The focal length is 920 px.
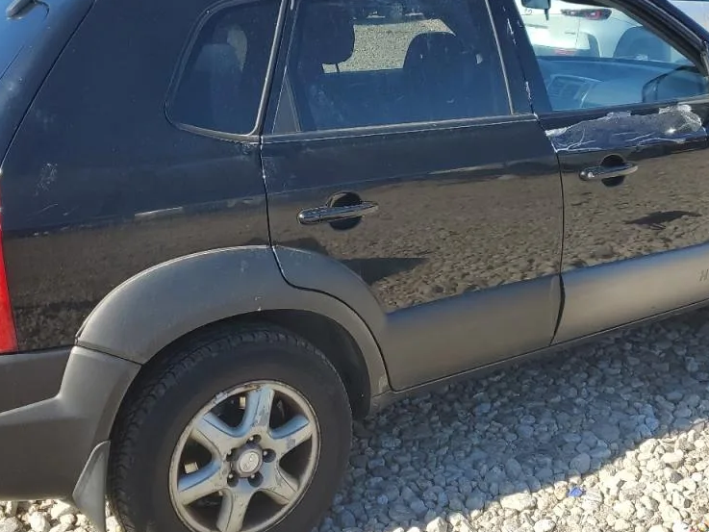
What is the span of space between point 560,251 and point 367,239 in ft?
2.72

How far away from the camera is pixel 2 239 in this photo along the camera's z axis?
7.89ft

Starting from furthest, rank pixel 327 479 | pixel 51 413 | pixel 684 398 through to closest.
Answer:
pixel 684 398 > pixel 327 479 > pixel 51 413

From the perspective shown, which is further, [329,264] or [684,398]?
[684,398]

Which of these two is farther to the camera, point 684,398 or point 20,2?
point 684,398

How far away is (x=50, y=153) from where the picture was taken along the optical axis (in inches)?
97.4

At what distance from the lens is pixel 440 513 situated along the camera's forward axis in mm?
3249

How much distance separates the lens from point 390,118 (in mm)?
3002

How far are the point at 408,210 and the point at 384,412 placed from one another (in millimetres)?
1294

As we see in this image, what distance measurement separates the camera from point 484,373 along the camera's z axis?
337 centimetres

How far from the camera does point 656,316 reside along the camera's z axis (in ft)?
12.2

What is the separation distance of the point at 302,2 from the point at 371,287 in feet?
3.03

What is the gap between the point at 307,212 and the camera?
9.08 feet

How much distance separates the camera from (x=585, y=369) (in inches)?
167

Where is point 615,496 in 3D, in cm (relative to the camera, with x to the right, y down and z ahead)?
(94, 83, 331)

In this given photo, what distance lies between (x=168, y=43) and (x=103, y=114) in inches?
11.5

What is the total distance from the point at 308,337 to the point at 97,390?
70 centimetres

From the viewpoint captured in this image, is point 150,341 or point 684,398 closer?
point 150,341

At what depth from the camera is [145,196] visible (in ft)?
8.39

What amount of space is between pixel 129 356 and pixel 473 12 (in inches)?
65.9

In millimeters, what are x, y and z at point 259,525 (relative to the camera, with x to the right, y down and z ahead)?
(-294, 807, 2934)

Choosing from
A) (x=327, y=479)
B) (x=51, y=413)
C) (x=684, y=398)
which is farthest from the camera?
(x=684, y=398)

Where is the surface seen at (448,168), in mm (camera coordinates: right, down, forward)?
(311, -320, 3015)
